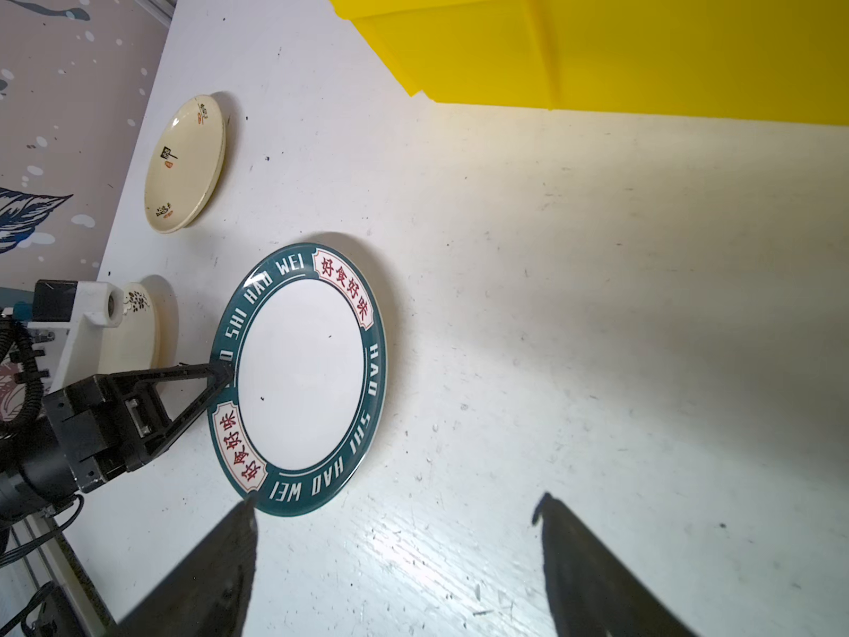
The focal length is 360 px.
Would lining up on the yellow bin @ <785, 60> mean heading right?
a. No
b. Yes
b.
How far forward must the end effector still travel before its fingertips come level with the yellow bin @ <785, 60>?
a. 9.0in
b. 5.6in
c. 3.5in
c.
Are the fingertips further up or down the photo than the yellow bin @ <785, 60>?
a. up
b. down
b.
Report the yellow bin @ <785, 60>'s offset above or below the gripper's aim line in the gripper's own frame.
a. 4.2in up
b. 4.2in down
a.
